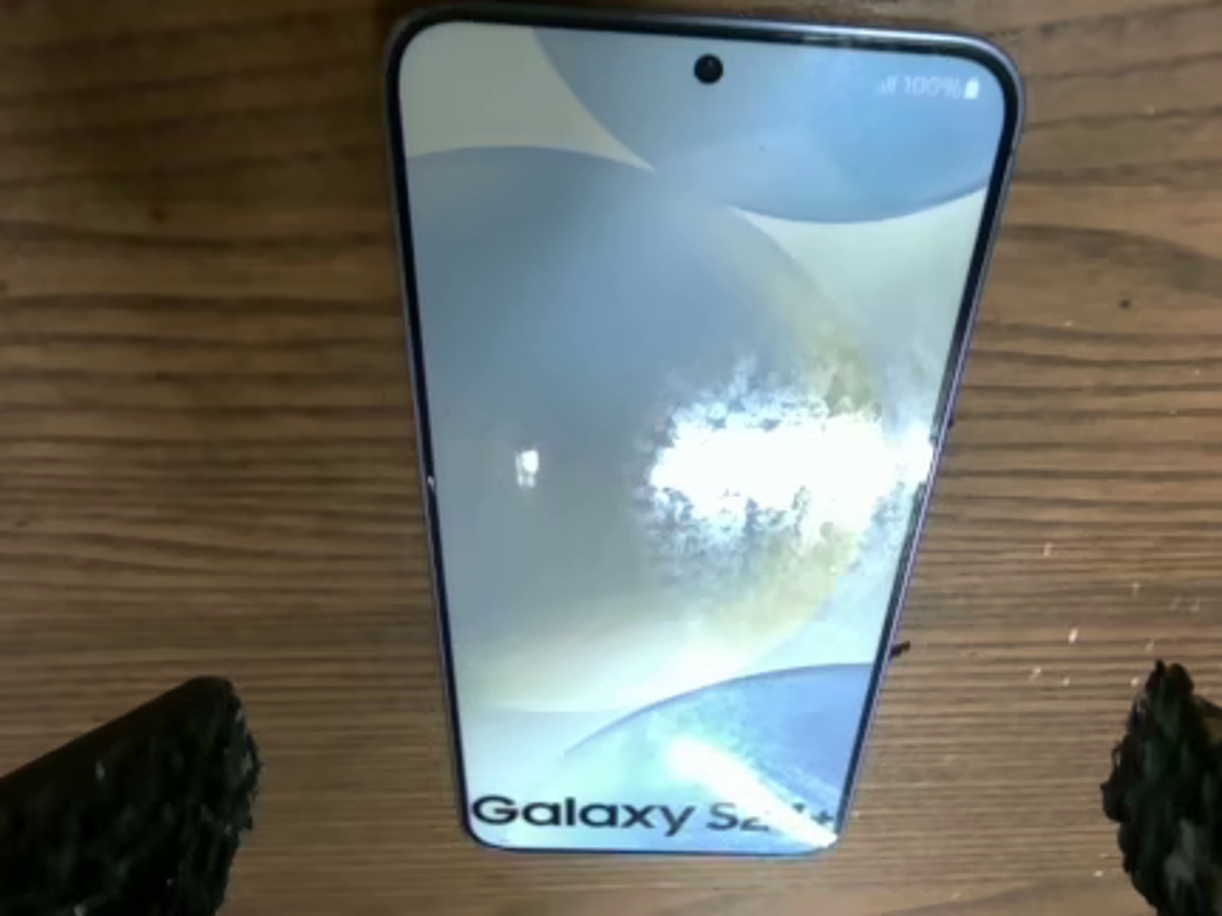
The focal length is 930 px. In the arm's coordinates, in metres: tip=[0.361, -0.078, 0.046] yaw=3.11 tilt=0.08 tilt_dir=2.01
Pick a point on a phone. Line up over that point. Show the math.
Phone: pixel (701, 406)
Where the gripper would land: (685, 469)
Gap right in the image ≈ 0.003 m
Gap up in the image ≈ 0.011 m
Image right, in the arm's axes = (cos(yaw), sin(yaw)) = (cos(3.11), sin(3.11)) = (-1.000, 0.032)
Image up, in the arm's axes = (-sin(yaw), cos(yaw)) = (-0.032, -1.000)
Move = gap right * image right + gap up * image up = 0.003 * (-1.000, 0.032) + 0.011 * (-0.032, -1.000) = (-0.003, -0.011) m
Goal = tip + move = (0.361, -0.078) + (-0.003, -0.011) = (0.358, -0.089) m
Length of the move = sqrt((-0.003)^2 + (-0.011)^2) = 0.011 m
Already lined up (within 0.02 m)? 0.011 < 0.02, so yes
